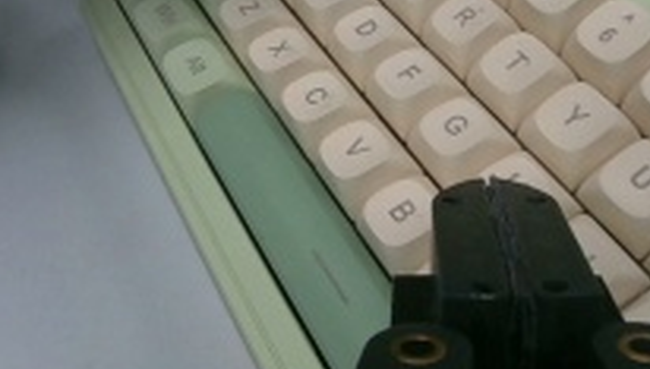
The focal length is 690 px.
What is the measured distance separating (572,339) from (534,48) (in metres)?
0.09

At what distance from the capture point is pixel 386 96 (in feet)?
0.49

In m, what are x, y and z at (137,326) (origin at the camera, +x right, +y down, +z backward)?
(-0.044, 0.034, -0.171)

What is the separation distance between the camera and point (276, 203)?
14.4cm

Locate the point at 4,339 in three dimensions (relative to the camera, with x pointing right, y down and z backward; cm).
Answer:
(-7.8, 3.8, -18.2)

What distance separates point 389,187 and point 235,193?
0.04 metres

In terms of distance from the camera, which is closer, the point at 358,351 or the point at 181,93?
the point at 358,351

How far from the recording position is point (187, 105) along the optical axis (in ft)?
0.56

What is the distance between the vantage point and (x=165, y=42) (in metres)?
0.18

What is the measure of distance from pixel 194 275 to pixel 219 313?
0.01 meters

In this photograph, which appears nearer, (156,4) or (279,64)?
(279,64)

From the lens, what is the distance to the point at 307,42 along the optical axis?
6.54 inches

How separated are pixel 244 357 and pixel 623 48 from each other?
0.344ft

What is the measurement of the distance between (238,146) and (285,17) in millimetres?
39

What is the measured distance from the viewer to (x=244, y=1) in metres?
0.18

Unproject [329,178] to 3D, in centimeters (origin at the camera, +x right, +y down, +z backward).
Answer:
(0.1, -0.1, -14.3)

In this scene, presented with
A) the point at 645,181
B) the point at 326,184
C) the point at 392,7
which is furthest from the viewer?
the point at 392,7

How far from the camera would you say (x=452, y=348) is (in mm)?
68

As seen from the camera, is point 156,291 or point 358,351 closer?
point 358,351

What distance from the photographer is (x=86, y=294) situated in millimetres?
181

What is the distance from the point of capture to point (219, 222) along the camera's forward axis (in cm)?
15.1

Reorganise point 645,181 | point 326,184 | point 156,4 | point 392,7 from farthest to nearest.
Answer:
point 156,4 > point 392,7 > point 326,184 > point 645,181

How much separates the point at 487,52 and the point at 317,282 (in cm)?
6.2
